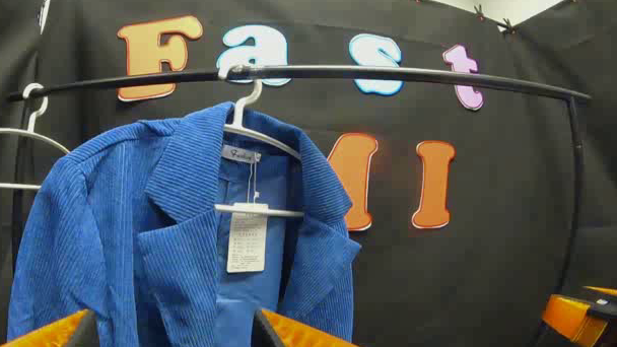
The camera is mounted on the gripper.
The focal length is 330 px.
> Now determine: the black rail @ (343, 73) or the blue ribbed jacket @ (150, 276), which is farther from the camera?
the black rail
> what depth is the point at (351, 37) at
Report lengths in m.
0.976 metres
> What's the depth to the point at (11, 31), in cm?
56.8 centimetres
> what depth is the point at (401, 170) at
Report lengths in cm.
95.4 centimetres
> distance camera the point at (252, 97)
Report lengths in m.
0.362 metres
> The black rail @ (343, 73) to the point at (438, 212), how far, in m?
0.773 metres
